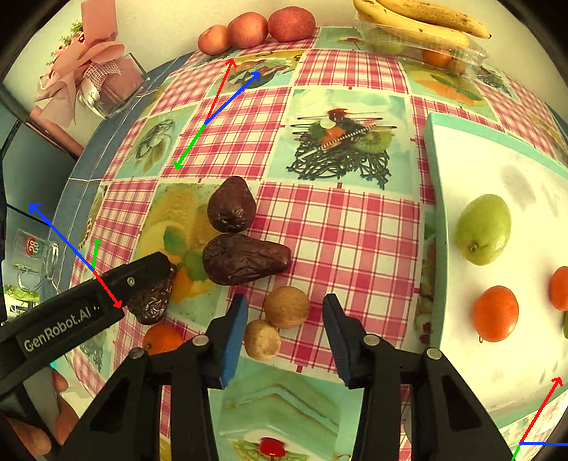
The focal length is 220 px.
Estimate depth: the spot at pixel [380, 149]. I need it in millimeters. 153 millimetres
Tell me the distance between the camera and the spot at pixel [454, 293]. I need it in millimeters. 108 millimetres
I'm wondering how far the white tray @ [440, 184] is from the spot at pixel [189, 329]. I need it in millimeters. 202 millimetres
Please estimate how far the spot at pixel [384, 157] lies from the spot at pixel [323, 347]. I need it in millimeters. 147 millimetres
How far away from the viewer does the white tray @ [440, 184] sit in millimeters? 103 millimetres
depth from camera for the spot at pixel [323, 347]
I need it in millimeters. 125 millimetres
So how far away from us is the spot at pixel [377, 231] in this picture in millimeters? 137 millimetres
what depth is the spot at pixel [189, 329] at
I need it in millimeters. 149 millimetres
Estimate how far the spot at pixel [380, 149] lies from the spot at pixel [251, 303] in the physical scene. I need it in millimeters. 155 millimetres
